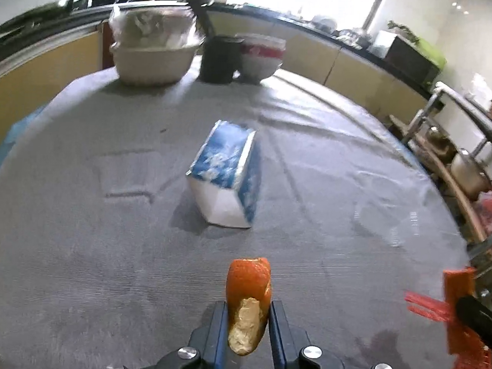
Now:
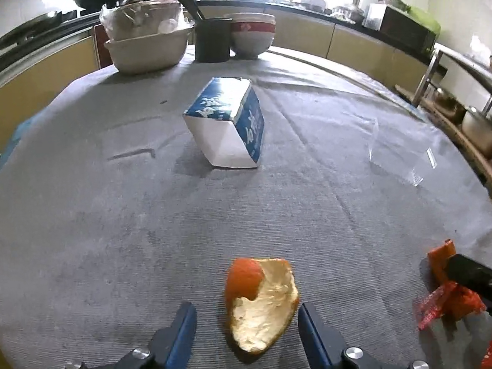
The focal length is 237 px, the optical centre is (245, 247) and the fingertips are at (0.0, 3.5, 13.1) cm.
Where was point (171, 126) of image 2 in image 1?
[170, 164]
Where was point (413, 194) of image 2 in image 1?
[392, 255]
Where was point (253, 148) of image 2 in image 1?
[249, 211]
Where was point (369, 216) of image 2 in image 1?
[347, 282]
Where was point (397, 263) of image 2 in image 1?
[365, 327]
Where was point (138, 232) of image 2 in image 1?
[138, 288]
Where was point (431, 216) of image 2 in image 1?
[405, 276]
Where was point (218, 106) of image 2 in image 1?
[222, 168]
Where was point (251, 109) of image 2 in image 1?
[253, 172]
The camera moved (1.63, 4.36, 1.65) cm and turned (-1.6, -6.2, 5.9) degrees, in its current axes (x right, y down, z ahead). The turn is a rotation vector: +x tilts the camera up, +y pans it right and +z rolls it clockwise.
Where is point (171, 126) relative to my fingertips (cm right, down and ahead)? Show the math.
Same point in image 1: (170, 164)
Lens distortion: too large to triangulate
Depth ≈ 22.3 cm
Right of the camera ≈ -8.0 cm
Down from the camera ≈ -13.1 cm
Offset = (right, down, depth) − fingertips = (-8.0, -13.1, 22.3) − (0.0, 3.5, 13.1) = (-8.0, -16.6, 9.2) cm
Would closing now pinch that exact spot? no
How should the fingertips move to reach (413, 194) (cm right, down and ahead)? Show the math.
Same point in image 1: (392, 255)
Lens distortion: too large to triangulate
Depth ≈ 21.2 cm
Right of the camera ≈ 18.9 cm
Down from the camera ≈ -6.0 cm
Offset = (right, down, depth) − fingertips = (18.9, -6.0, 21.2) − (0.0, 3.5, 13.1) = (18.9, -9.5, 8.1) cm
Would closing now pinch that exact spot? no
